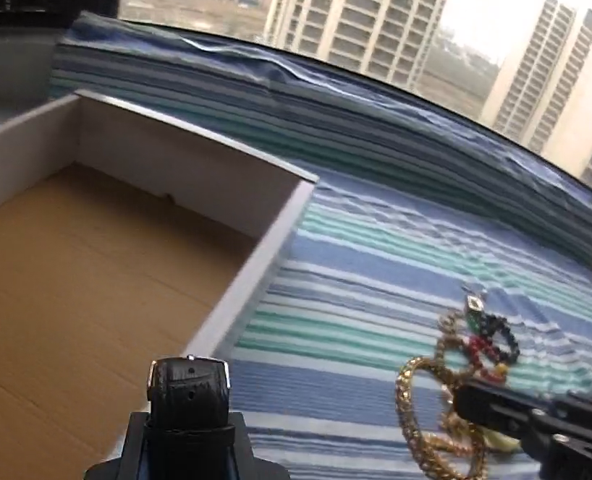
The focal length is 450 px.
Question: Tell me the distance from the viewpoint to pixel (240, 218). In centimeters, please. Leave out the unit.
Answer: 50.8

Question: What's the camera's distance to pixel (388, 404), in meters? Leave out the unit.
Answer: 0.401

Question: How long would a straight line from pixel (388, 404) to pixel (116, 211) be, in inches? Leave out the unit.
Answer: 14.0

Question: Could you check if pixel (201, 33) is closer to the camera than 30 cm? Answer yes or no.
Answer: no

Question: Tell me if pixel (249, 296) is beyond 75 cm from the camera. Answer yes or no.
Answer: no

